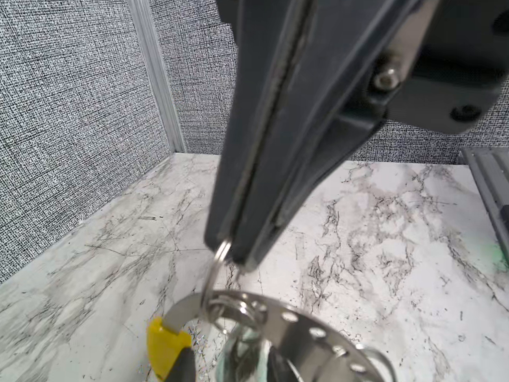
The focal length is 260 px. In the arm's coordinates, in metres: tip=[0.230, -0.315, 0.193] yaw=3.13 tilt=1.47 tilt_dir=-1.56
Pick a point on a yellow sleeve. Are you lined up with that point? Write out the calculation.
Yellow sleeve: at (166, 348)
Going straight down, the gripper lands at: (226, 363)
Offset right in the picture ≈ -0.023 m
Offset up in the picture ≈ 0.007 m
Picture right, in the arm's axes = (cos(yaw), sin(yaw)) = (cos(3.13), sin(3.13)) = (-1.000, 0.012)
Picture up, in the arm's axes = (-sin(yaw), cos(yaw)) = (-0.012, -1.000)
Move = offset right * picture right + offset up * picture up = -0.023 * (-1.000, 0.012) + 0.007 * (-0.012, -1.000) = (0.023, -0.007) m
Target = tip + move = (0.230, -0.315) + (0.023, -0.007) = (0.253, -0.322) m
Distance to move = sqrt(0.023^2 + (-0.007)^2) = 0.024 m
Lined up (within 0.02 m)? 0.024 >= 0.02, so no
